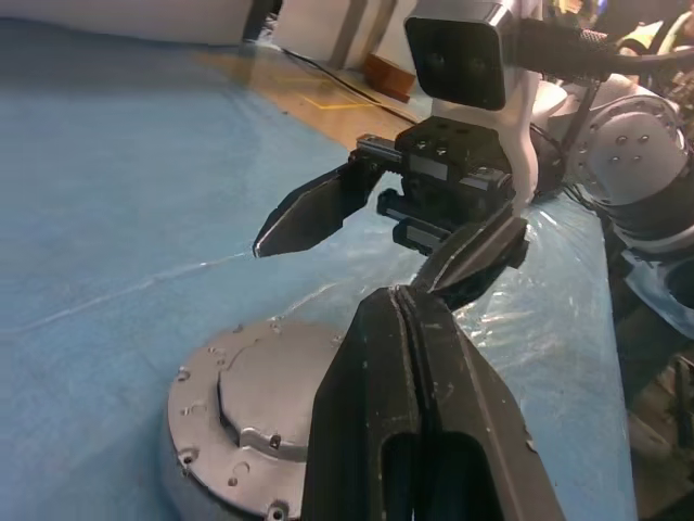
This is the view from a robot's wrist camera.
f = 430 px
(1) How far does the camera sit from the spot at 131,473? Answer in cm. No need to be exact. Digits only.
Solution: 16
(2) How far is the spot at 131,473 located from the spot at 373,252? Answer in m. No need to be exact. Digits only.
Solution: 0.25
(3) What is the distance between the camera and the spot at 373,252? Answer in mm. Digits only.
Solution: 366
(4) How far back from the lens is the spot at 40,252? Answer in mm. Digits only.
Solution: 230
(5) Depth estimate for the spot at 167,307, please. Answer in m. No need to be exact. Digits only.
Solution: 0.23
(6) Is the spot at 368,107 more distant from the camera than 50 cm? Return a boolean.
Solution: true
